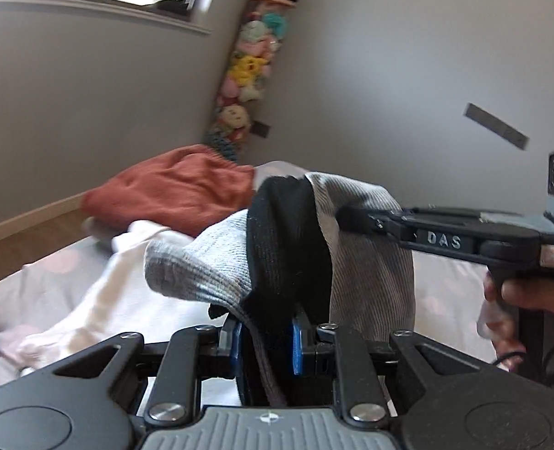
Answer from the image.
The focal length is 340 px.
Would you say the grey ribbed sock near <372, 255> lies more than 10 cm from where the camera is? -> Yes.
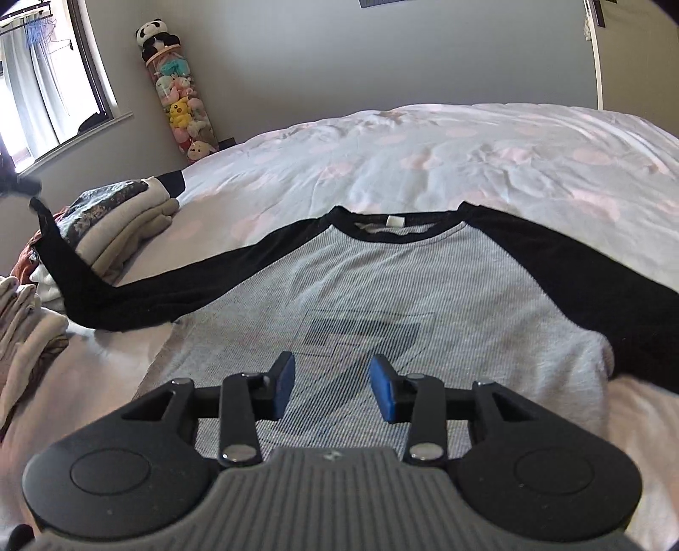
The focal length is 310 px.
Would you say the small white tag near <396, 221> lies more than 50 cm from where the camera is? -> No.
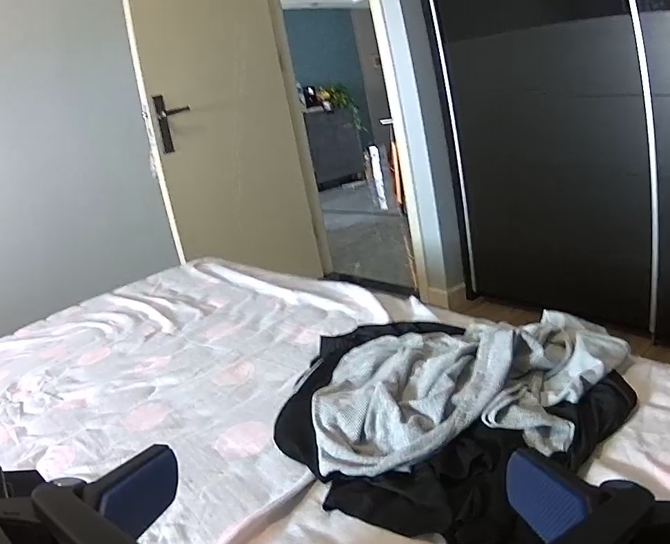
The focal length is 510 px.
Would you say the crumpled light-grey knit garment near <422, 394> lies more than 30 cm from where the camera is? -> Yes.
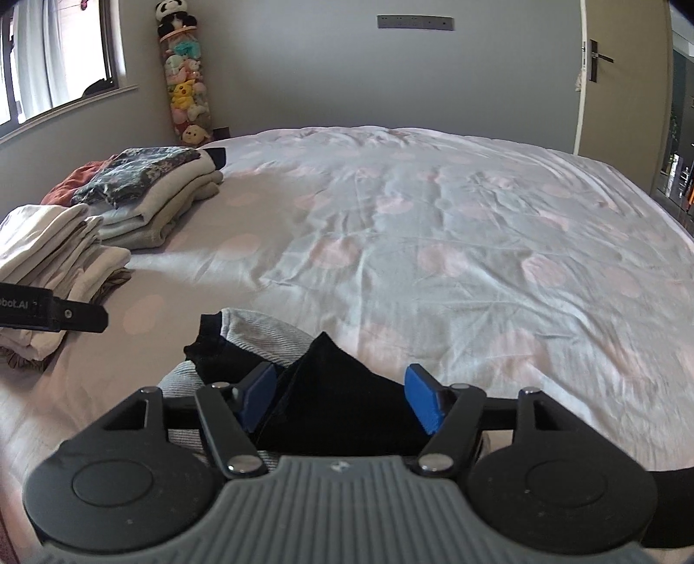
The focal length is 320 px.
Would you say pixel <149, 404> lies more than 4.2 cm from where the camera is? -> Yes.
